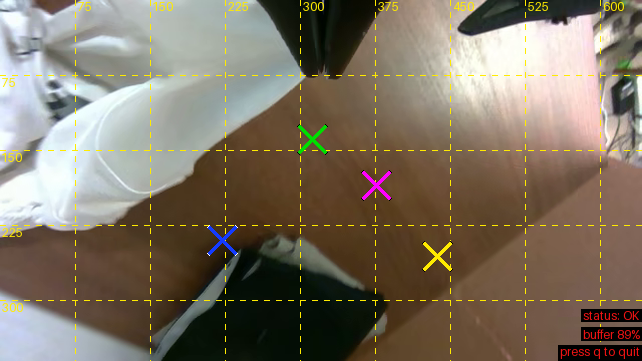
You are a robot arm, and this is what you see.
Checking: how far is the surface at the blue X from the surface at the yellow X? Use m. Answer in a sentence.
The surface at the blue X and the surface at the yellow X sit about 0.385 metres from each other.

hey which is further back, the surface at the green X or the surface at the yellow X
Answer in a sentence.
Between the surface at the green X and the surface at the yellow X, the greater distance from the camera belongs to the surface at the yellow X.

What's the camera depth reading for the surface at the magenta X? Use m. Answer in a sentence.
From the viewpoint of this photo, the surface at the magenta X is 0.473 metres away.

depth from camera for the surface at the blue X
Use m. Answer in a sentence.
Along the camera's viewing axis, the surface at the blue X is 0.437 metres out.

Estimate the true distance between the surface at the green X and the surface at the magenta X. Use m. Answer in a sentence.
The distance separating the surface at the green X and the surface at the magenta X is roughly 0.125 metres.

